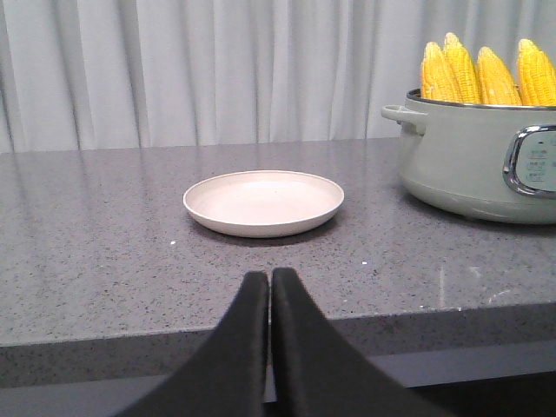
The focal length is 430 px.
Where would you grab the pot @ (479, 161), its left or right side, to pull it in toward the middle of the image? -> left
Suppose the left side of the image were blacked out. Would the pot @ (479, 161) be hidden? -> no
